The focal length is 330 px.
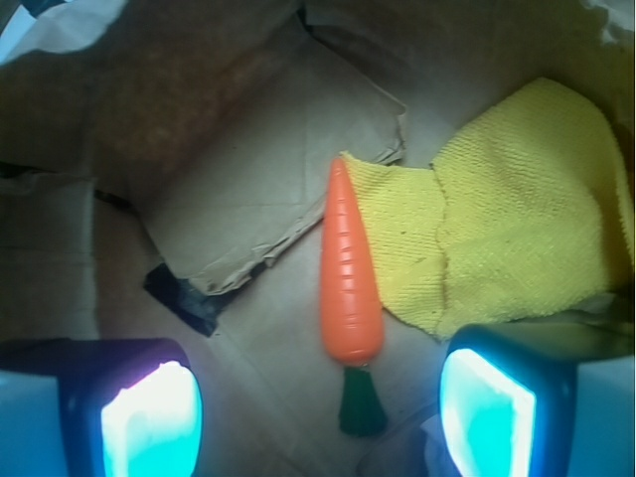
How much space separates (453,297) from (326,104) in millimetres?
130

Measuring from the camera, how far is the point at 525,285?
13.4 cm

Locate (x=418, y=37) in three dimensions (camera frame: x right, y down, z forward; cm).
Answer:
(6.0, -10.7, 16.4)

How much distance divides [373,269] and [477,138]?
0.277ft

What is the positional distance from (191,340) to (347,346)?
89 millimetres

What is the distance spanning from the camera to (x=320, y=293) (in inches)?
6.56

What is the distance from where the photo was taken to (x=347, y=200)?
0.542ft

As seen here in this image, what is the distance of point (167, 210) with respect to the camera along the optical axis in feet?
0.656

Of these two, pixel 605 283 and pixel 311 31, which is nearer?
pixel 605 283

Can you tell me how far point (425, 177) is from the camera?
0.176 m

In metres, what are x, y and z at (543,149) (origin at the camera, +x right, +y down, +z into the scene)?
(0.108, -0.042, 0.141)

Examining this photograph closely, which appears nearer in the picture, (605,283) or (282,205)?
(605,283)

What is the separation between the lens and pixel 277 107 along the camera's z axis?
203 millimetres

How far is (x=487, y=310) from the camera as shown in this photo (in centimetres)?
14.3

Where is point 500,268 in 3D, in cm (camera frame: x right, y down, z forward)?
(8.5, 1.1, 13.8)

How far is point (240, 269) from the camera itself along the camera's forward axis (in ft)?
0.552

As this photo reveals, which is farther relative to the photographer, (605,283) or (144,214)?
(144,214)

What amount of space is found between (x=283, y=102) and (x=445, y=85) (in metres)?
0.094

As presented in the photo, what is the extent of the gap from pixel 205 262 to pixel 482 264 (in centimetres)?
14.2

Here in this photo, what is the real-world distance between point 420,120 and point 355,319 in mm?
116

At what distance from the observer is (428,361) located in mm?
164
